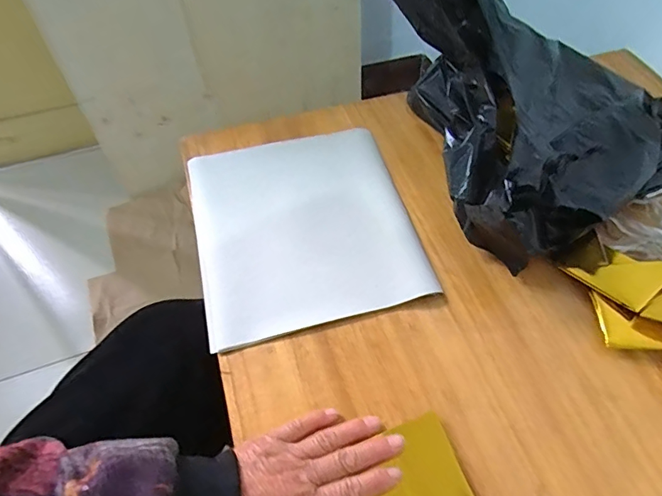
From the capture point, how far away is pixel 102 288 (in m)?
0.96

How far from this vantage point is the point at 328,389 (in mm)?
403

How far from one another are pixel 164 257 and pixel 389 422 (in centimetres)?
77.8

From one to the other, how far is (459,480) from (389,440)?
0.197 feet

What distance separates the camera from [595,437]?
1.212ft

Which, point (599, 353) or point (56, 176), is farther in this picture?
point (56, 176)

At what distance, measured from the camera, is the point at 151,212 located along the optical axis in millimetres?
1085

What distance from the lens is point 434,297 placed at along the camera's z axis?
0.45 m

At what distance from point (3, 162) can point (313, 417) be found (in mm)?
1146

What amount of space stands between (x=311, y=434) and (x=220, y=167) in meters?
0.32

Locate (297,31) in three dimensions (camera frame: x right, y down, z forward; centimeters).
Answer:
(-7.2, -48.1, 105.1)

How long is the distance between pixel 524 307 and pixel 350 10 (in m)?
0.85

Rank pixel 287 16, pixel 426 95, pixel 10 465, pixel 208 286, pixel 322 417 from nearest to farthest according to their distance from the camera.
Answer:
pixel 10 465
pixel 322 417
pixel 208 286
pixel 426 95
pixel 287 16

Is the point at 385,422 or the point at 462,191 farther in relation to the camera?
the point at 462,191

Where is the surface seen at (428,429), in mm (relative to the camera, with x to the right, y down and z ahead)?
(79, 147, 374)

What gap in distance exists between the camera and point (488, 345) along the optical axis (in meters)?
0.42

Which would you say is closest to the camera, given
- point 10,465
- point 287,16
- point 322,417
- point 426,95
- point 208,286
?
point 10,465

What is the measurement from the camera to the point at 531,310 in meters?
0.44

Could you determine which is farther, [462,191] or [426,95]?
[426,95]

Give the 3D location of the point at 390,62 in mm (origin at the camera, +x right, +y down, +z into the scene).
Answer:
(160, -491, 1234)

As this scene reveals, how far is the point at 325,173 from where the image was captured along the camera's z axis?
0.55 metres

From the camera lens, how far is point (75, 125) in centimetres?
114.6

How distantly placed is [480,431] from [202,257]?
30.4 centimetres
